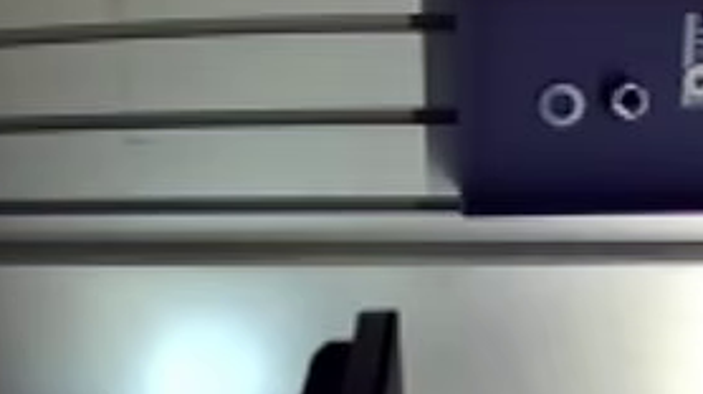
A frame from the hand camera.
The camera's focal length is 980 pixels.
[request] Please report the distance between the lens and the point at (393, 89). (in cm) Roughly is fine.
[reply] 50
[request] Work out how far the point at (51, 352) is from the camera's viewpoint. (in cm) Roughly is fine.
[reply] 57
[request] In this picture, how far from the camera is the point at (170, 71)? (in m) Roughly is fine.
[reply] 0.51
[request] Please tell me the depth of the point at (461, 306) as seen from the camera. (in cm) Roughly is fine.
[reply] 53
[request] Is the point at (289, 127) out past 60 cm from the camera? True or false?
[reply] False.
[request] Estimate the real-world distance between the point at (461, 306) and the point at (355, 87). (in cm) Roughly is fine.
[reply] 14
